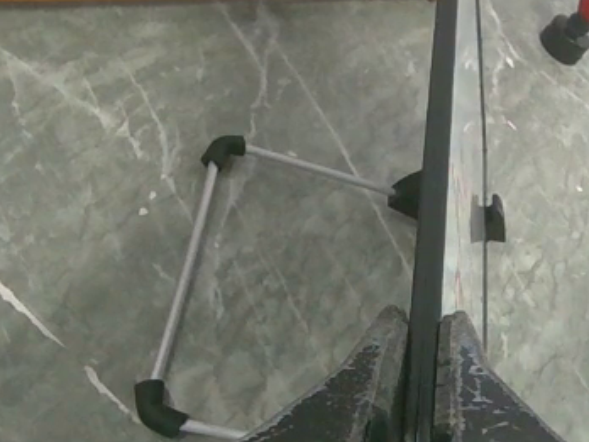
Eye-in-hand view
From this vantage point, how far off is point (153, 217)? Reply in plain English.
I'd estimate 0.356 meters.
What's the depth to point (357, 297)? Reply in plain English.
The depth is 0.374 meters.
From where this photo was taken, how far away is point (452, 253)? Reply in plain English.
Depth: 0.151 meters.
Between point (227, 175) and point (368, 380), which is at greater depth? Reply in plain English.
I'd go with point (227, 175).
